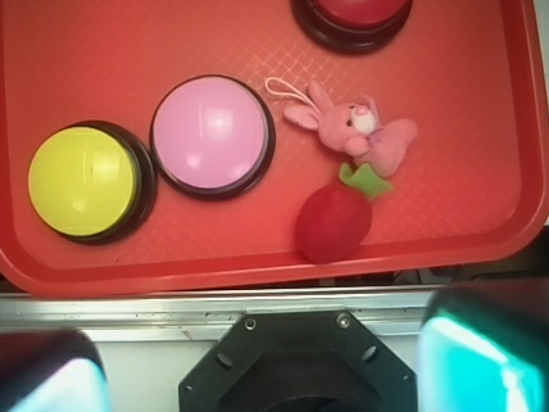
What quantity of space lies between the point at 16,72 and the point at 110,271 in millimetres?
162

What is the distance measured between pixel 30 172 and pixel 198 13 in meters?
0.162

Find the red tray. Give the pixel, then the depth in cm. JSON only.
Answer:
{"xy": [109, 4], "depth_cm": 30.1}

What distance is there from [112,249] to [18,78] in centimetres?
14.3

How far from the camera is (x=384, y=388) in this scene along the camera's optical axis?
0.266 m

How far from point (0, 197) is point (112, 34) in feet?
0.466

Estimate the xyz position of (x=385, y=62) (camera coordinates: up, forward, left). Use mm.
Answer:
(105, 309, -81)

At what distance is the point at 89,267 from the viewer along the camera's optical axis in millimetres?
297

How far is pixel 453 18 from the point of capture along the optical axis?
313 mm

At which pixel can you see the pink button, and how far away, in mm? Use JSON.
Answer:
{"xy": [212, 136], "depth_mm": 268}

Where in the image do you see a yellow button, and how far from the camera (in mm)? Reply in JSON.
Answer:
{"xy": [84, 181], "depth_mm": 265}

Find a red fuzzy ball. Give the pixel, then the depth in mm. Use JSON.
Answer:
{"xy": [335, 222], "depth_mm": 269}

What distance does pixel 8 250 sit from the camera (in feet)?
0.955

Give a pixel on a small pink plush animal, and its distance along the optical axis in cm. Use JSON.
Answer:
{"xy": [352, 127], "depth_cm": 27.2}

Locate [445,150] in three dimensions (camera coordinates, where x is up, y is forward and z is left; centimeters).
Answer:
(4.0, 31.0, -12.6)

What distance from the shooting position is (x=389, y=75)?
30.9 cm

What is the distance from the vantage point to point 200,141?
0.268m

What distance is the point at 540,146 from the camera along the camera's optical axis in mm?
299

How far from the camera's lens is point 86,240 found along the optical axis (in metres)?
0.285
